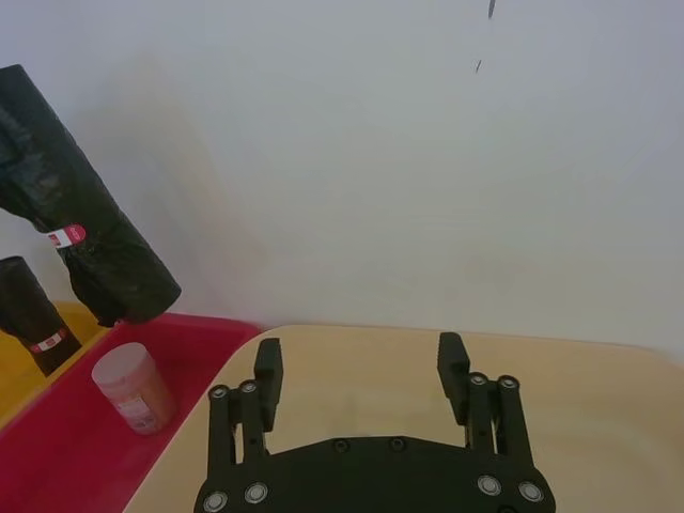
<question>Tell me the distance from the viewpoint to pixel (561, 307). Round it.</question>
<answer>29 cm</answer>
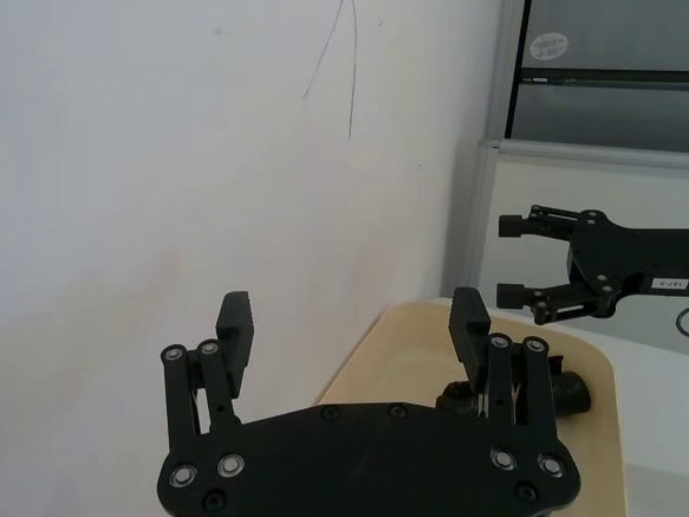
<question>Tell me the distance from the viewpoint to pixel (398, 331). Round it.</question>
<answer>62 cm</answer>
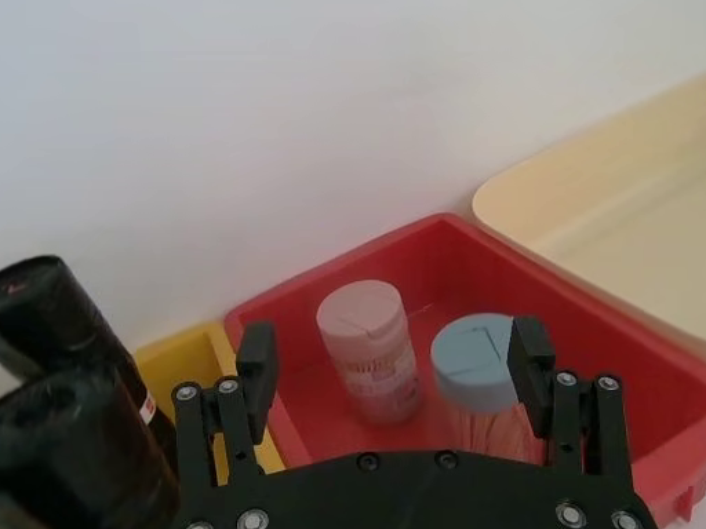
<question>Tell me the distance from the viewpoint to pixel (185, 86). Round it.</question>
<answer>31 cm</answer>
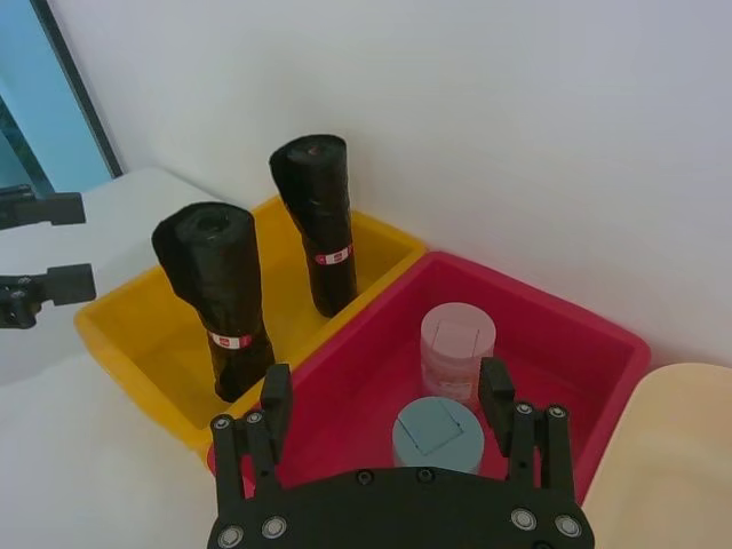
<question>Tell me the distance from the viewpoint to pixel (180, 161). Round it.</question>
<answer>63 cm</answer>
